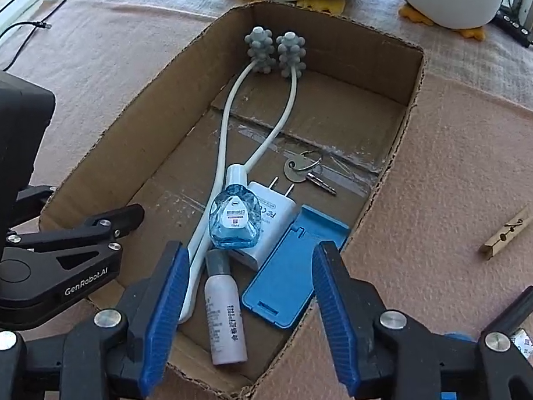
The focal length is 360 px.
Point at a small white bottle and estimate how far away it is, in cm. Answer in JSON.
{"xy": [226, 319], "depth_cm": 19.1}
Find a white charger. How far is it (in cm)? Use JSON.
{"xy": [274, 214], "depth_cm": 22.0}
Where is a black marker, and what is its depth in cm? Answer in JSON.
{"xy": [516, 310], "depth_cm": 17.2}
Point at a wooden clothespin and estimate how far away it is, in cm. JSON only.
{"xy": [510, 226], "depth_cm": 20.6}
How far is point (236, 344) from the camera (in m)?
0.183
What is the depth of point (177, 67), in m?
0.267
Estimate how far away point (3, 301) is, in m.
0.114
